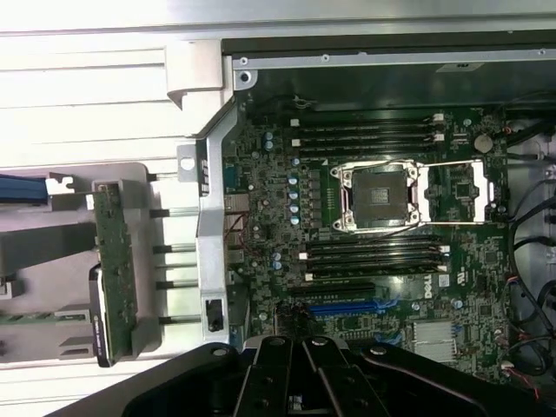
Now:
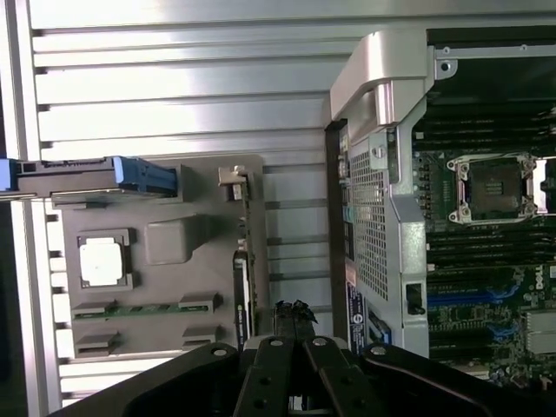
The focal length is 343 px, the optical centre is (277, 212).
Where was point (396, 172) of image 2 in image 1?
[207, 185]
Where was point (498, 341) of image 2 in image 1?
hidden
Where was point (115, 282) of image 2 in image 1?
out of view
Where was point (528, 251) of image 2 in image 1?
[415, 260]
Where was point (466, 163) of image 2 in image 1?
[348, 171]
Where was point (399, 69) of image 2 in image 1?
[193, 80]
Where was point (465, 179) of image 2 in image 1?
[349, 186]
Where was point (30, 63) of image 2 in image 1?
out of view
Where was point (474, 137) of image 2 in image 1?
[358, 144]
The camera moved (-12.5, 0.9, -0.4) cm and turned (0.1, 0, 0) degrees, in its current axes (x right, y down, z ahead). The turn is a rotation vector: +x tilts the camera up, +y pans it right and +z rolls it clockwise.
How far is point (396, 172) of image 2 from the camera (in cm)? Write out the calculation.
Same point in image 1: (207, 185)
Lens distortion: small
With the camera's turn undone = (207, 185) rotated by (-0.1, 0, 0) degrees = (207, 186)
Shift in x = 207 - 396 = -189 px
Pixels from centre = 207 - 277 = -70 px
Depth = (focal length · move right - pixels from centre · move ahead) / shift = (343 · (-12.5) - (-70) · (-0.4)) / (-189) = (-4287.5 - 28) / (-189) = -4315.5 / (-189) = 22.8 cm
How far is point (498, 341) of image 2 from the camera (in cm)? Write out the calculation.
Same point in image 1: hidden, so can't triangulate
Depth ≈ 37.0 cm
